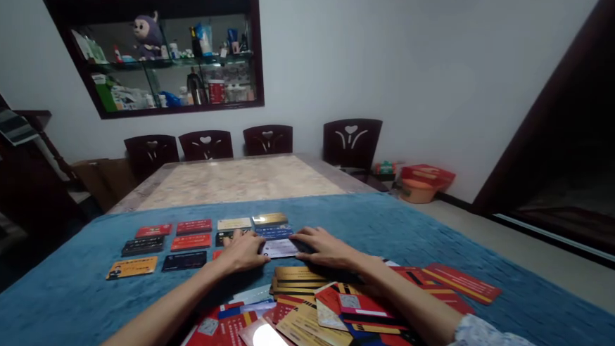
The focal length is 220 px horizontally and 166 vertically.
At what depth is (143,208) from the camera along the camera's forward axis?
0.629 meters

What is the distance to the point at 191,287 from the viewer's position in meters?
0.235

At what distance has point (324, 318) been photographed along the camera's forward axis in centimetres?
27.8

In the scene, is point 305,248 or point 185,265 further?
point 305,248

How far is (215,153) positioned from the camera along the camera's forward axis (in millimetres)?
1786

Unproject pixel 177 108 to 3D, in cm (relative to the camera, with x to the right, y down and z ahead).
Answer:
(-106.1, -72.3, 174.9)

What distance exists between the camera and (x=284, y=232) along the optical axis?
1.637 ft

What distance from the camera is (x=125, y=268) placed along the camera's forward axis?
32.6 cm

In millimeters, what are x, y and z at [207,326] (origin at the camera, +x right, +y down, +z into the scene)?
(-128, 277, 240)

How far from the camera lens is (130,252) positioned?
0.373 metres

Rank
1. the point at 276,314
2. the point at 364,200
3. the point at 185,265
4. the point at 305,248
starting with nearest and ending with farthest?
1. the point at 276,314
2. the point at 185,265
3. the point at 305,248
4. the point at 364,200

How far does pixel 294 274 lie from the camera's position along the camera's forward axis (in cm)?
36.6

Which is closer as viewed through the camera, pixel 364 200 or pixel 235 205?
pixel 235 205

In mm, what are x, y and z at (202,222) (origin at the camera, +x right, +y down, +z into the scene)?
(-261, 165, 506)

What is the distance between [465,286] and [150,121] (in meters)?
2.156

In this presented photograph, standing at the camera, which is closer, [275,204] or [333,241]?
[333,241]

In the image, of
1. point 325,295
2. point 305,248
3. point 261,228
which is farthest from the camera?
point 261,228

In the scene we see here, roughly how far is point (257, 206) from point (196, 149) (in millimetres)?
1369

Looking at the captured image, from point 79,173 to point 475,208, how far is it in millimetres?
3463

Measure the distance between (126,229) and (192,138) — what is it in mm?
1441

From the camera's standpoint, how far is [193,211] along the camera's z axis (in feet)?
1.968

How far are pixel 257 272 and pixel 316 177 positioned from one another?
66.3 centimetres

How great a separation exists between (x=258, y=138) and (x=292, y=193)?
1269 mm
